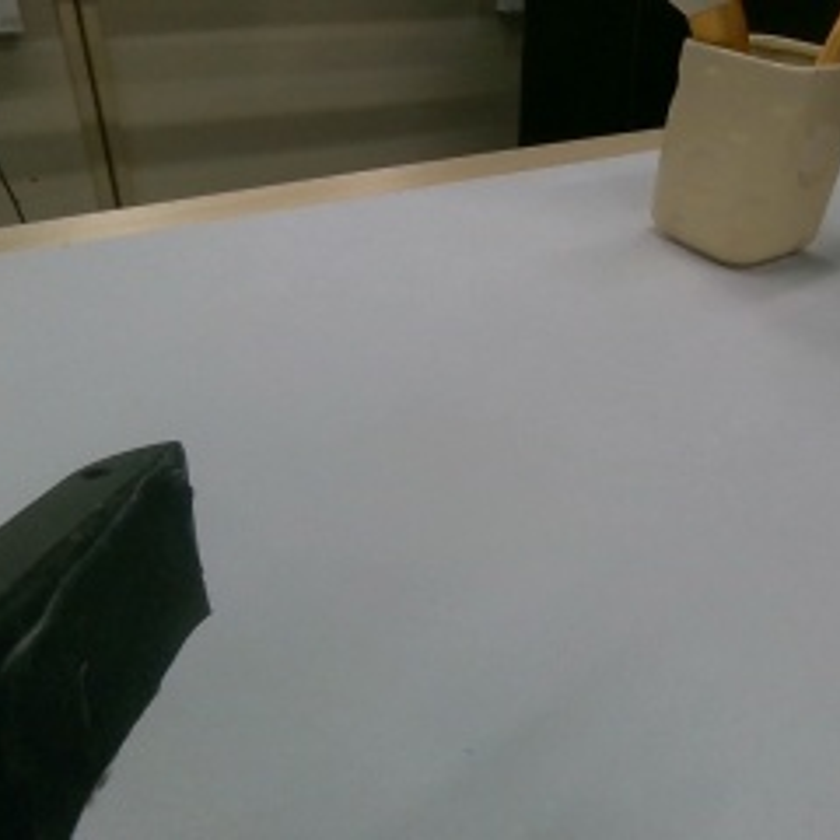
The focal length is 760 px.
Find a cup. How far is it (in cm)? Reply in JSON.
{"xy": [757, 148], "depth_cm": 39.3}
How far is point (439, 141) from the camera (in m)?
1.791
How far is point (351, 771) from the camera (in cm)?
17.8
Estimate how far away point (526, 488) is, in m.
0.265
